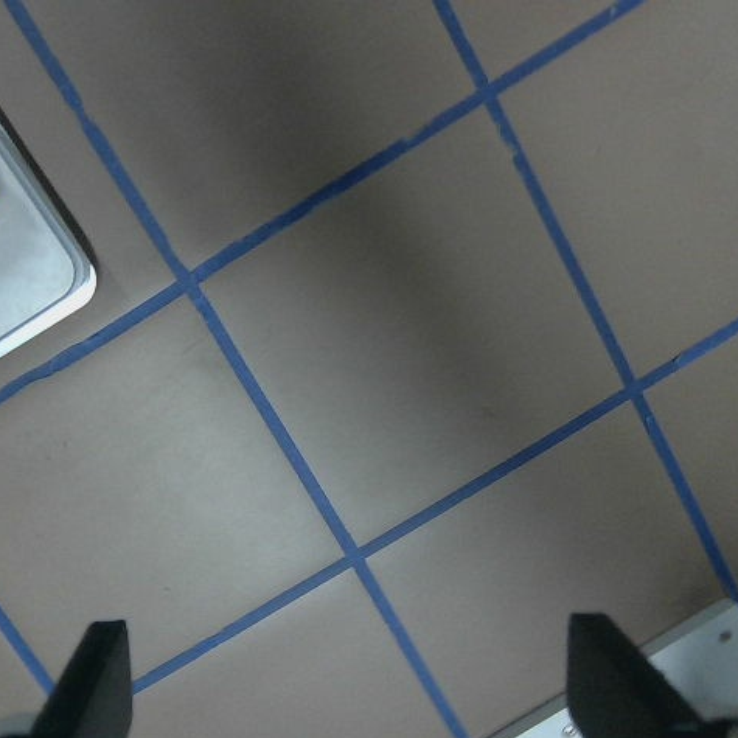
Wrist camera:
State the gripper-frame displacement from the fingertips to the scale @ 11,272. (in cm) Answer: 18.6 left / 8.8 up / 29.8 forward
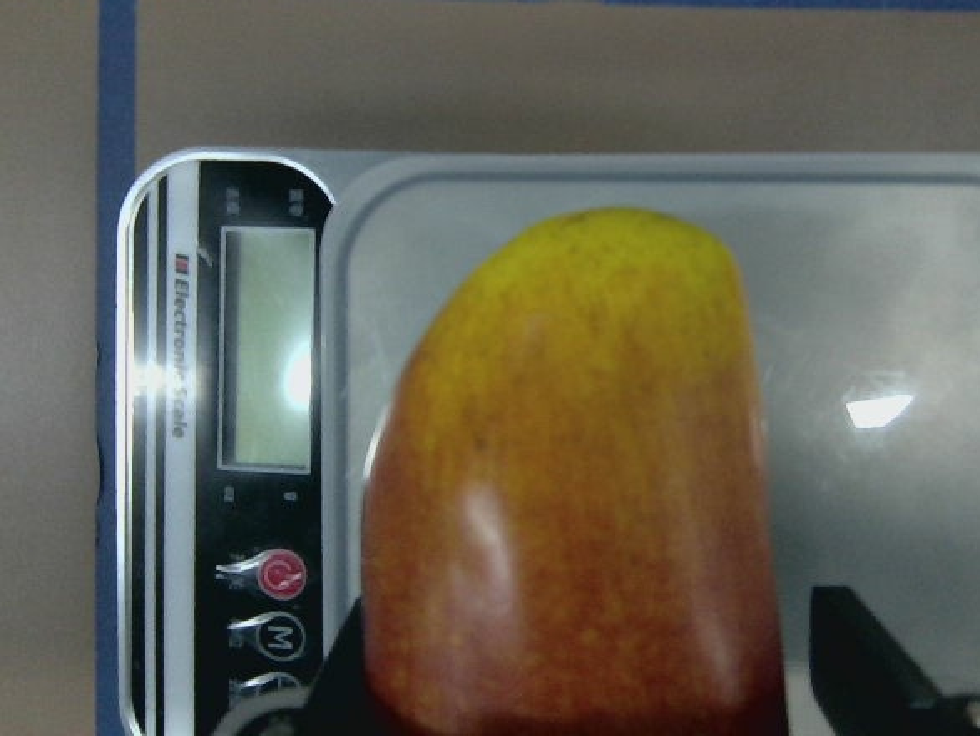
State the gripper-frame displacement from the fingertips to the scale @ 905,276. (in cm) Answer: 5.7 right / 7.0 up / 0.5 back
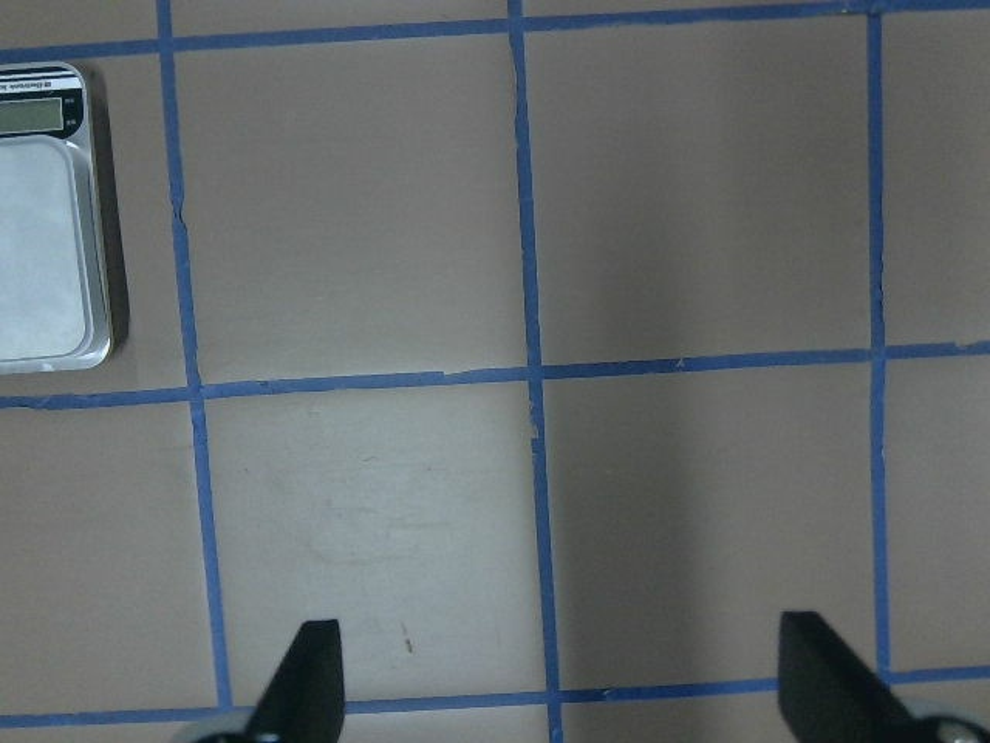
State the gripper-frame displacement from the fingertips to the scale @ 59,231. (in cm) Answer: 29.9 left / 11.5 up / 31.5 forward
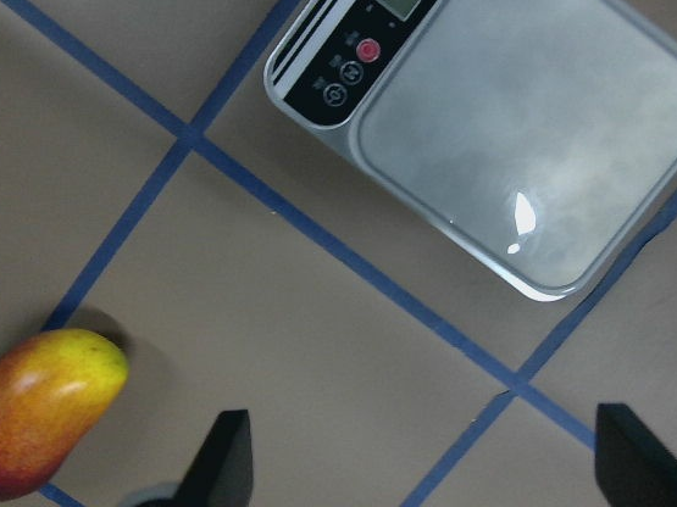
State the gripper-frame displacement from the fingertips to the scale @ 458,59. (in cm) Answer: 2.7 right / 12.1 up / 13.3 forward
